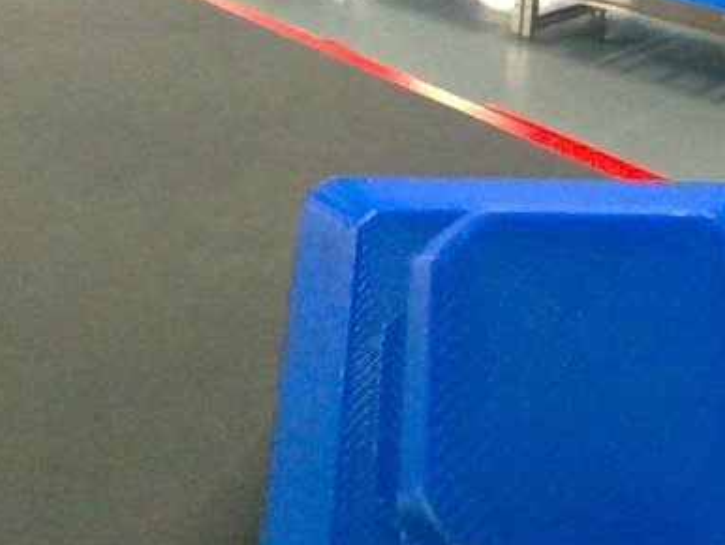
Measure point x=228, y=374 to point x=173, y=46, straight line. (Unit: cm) 57.0 centimeters or so.
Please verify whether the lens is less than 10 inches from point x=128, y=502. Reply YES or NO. NO.
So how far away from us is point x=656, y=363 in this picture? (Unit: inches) The camera is 2.4 inches from point x=656, y=363.
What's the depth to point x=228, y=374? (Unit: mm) Estimated at 411 millimeters.
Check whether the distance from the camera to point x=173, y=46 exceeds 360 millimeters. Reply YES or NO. YES.
